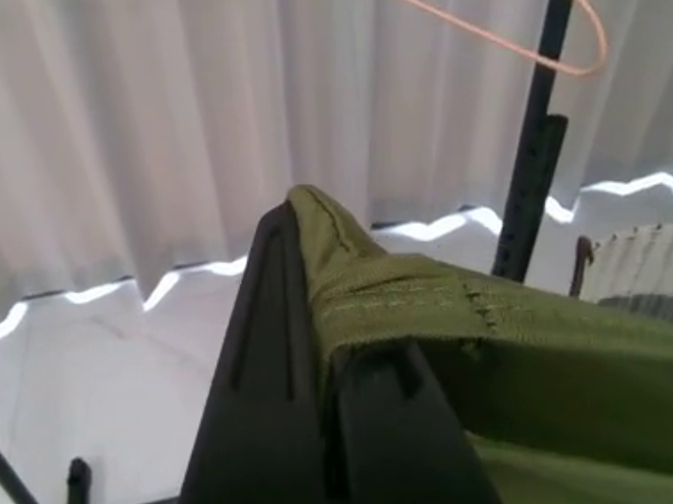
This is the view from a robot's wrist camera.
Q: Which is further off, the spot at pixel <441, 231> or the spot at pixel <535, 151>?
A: Of the spot at pixel <441, 231> and the spot at pixel <535, 151>, the camera is farther from the spot at pixel <441, 231>.
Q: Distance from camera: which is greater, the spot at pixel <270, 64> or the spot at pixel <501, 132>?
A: Between the spot at pixel <270, 64> and the spot at pixel <501, 132>, the one lying at greater depth is the spot at pixel <501, 132>.
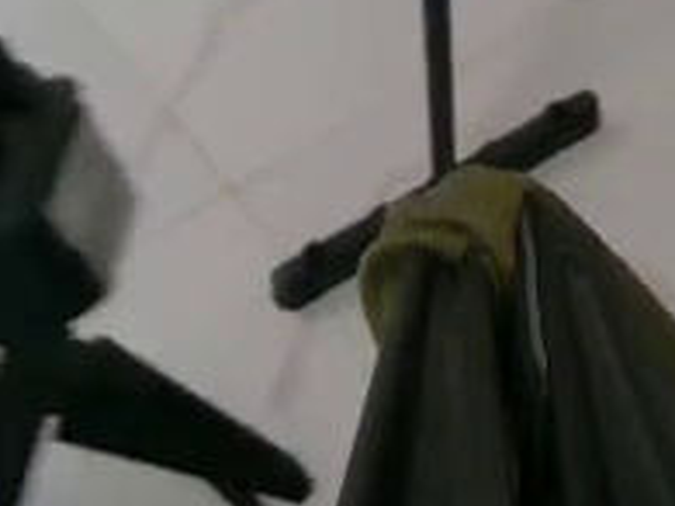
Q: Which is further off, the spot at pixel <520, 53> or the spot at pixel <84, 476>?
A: Of the spot at pixel <520, 53> and the spot at pixel <84, 476>, the camera is farther from the spot at pixel <520, 53>.
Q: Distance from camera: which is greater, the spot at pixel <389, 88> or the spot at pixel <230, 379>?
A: Between the spot at pixel <389, 88> and the spot at pixel <230, 379>, the one lying at greater depth is the spot at pixel <389, 88>.
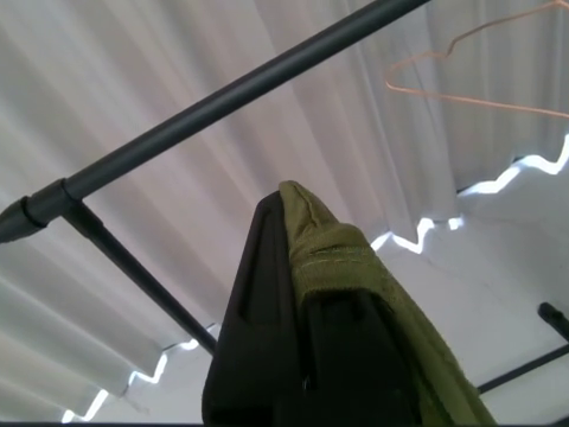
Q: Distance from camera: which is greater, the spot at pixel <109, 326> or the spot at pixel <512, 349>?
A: Between the spot at pixel <109, 326> and the spot at pixel <512, 349>, the one lying at greater depth is the spot at pixel <109, 326>.
